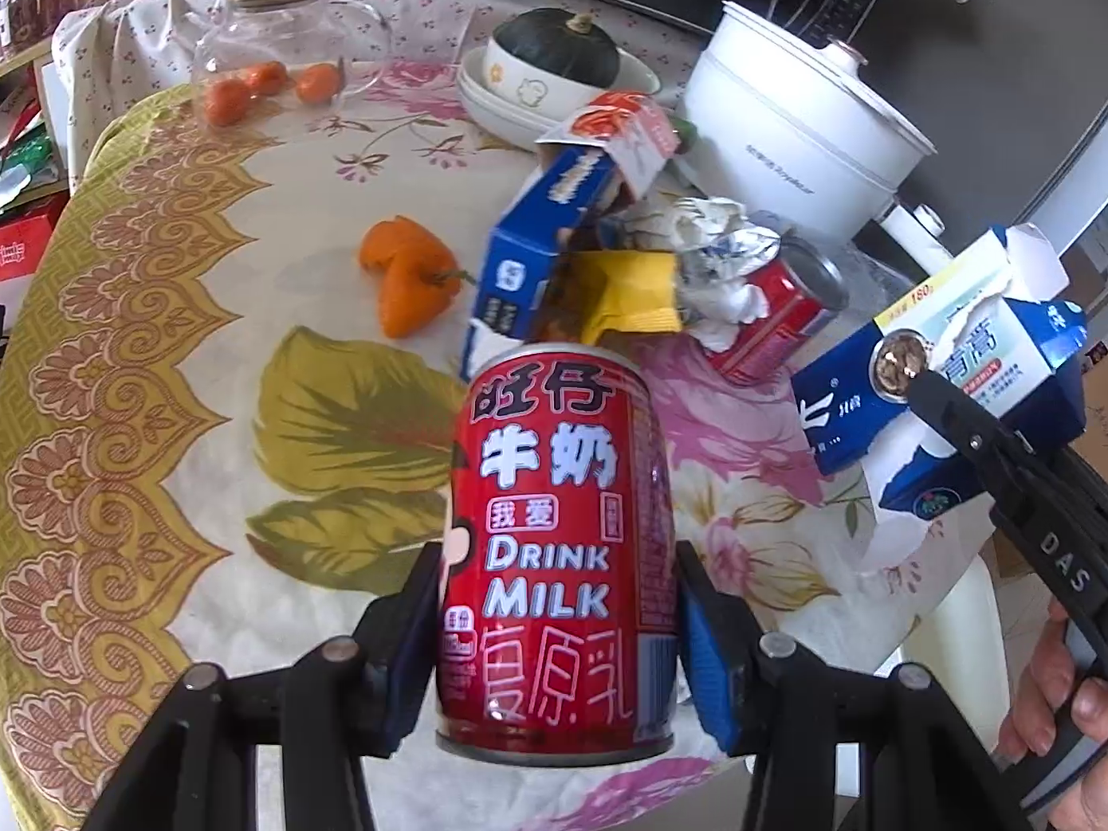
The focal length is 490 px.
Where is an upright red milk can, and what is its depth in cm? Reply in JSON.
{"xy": [569, 534], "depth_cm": 8.7}
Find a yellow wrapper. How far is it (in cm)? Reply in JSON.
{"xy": [633, 295], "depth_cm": 19.2}
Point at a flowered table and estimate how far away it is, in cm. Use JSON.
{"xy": [178, 375], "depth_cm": 17.8}
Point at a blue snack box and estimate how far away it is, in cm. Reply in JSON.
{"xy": [528, 248], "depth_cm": 15.6}
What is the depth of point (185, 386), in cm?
17.7
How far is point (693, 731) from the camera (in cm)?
17.3
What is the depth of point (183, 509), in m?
0.154
